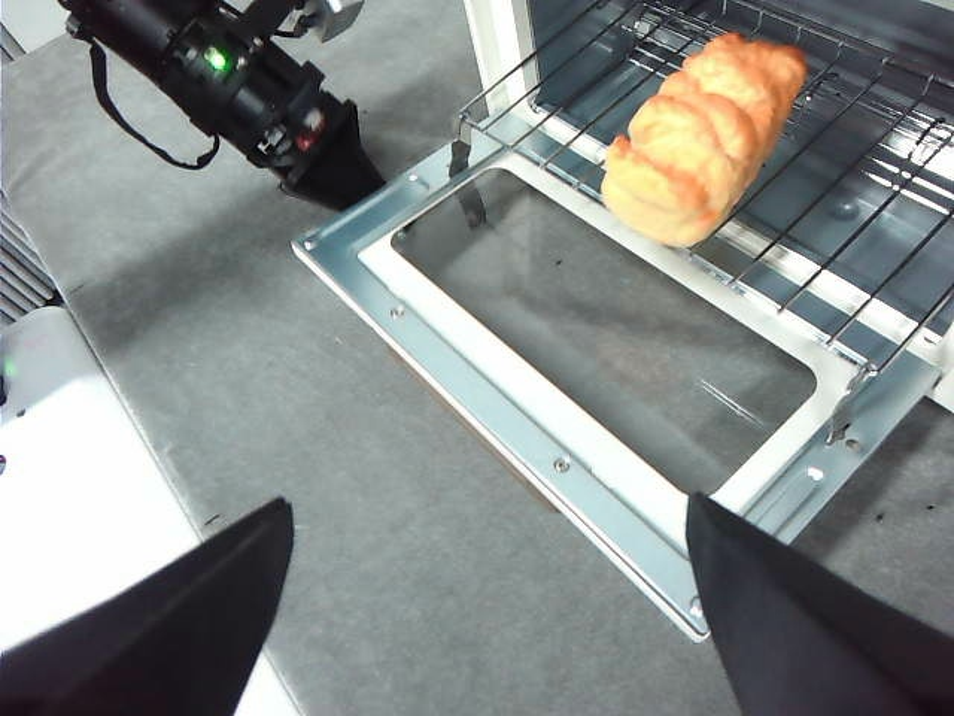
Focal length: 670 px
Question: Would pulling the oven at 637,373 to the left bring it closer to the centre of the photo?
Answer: yes

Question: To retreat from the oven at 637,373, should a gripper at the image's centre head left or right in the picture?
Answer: left

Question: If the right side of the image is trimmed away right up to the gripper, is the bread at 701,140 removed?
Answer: yes

